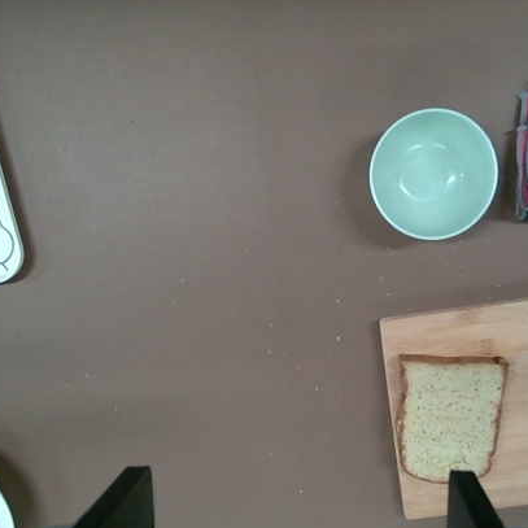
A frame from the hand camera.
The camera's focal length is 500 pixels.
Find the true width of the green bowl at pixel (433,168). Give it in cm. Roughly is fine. 12
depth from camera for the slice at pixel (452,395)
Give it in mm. 532
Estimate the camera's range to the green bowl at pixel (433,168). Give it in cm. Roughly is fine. 50
